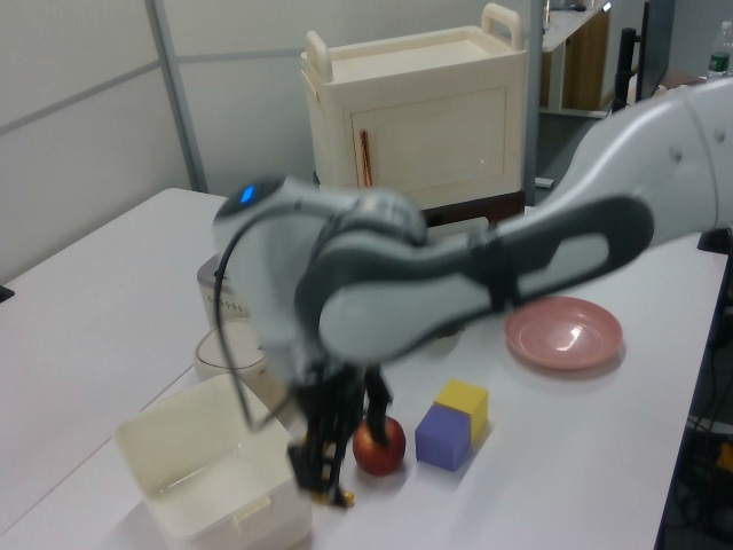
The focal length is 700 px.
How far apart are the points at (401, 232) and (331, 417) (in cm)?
21.8
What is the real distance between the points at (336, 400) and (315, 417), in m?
0.029
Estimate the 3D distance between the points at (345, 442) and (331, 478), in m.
0.037
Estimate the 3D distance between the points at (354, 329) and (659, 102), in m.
0.276
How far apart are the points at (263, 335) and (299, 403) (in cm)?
8.7
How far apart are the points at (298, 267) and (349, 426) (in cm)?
19.6
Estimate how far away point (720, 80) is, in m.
0.509
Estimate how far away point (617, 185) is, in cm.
47.7
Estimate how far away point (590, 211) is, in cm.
46.8
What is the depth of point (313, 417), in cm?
66.1
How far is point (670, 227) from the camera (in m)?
0.501
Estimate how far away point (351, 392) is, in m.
0.658
